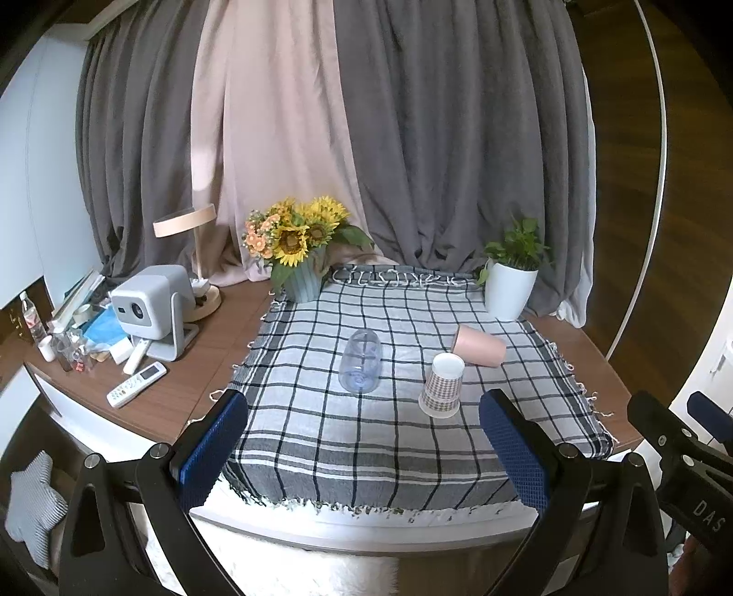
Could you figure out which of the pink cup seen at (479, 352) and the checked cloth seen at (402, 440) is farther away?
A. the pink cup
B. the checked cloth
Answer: A. the pink cup
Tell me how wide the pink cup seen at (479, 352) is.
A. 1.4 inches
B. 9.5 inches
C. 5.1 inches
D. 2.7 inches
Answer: D. 2.7 inches
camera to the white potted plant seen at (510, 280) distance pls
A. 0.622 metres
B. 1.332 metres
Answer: A. 0.622 metres
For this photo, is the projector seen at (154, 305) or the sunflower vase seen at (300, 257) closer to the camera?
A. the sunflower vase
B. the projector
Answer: B. the projector
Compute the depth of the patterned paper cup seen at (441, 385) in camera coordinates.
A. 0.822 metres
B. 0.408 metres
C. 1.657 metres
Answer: B. 0.408 metres
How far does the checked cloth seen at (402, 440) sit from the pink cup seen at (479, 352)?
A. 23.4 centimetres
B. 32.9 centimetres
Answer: A. 23.4 centimetres
